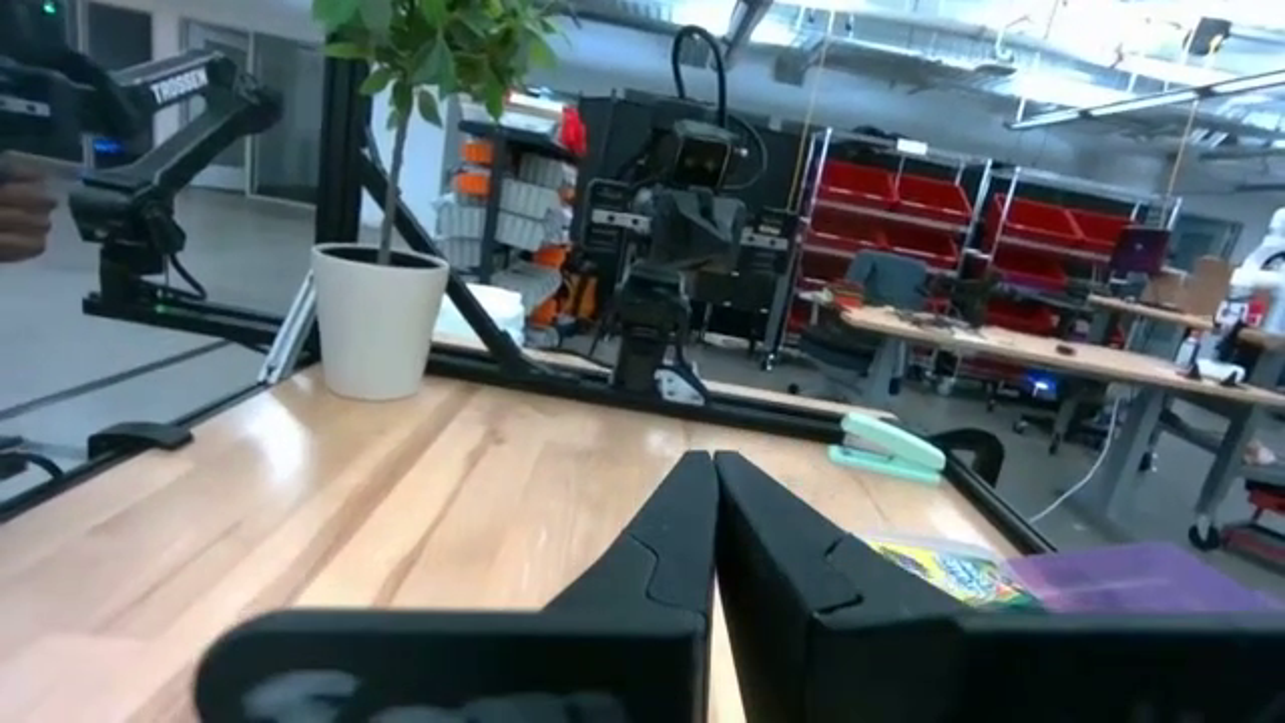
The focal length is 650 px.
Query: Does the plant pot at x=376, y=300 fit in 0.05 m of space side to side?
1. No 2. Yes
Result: 1
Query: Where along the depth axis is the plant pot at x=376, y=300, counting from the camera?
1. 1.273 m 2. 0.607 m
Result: 2
